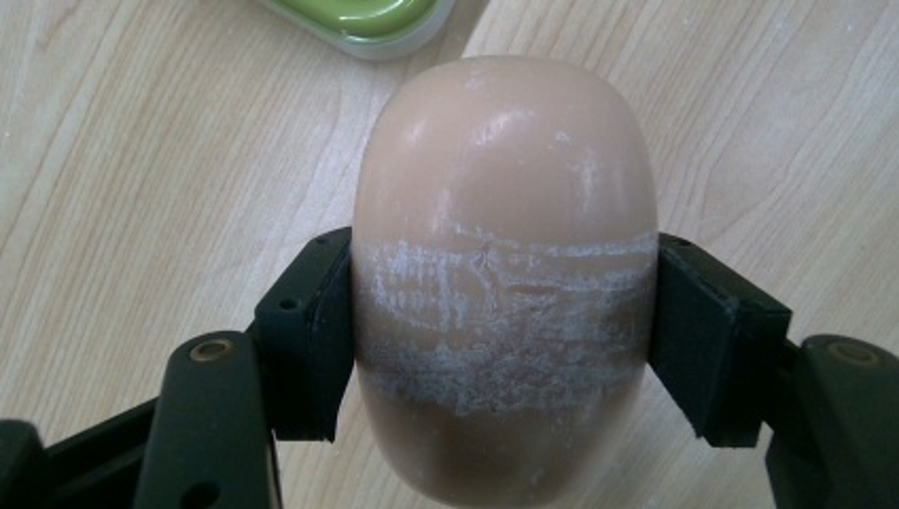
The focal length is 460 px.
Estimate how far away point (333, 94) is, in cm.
14.7
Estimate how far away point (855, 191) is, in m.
0.146
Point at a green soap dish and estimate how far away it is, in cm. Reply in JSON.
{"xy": [378, 28], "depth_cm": 11.2}
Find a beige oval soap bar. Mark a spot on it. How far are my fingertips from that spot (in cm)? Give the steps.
Where the fingertips would meet: pixel (490, 262), depth ≈ 11.2 cm
Beige oval soap bar: pixel (507, 236), depth ≈ 6.5 cm
Ahead = object depth − fingertip depth = 6.5 − 11.2 = -4.7 cm
Right of the fingertips ≈ -0.2 cm
Down from the fingertips ≈ -0.5 cm
Total distance = √(ahead² + right² + down²) = √((-4.7)² + (-0.2)² + (-0.5)²) = 4.7 cm
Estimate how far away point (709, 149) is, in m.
0.146
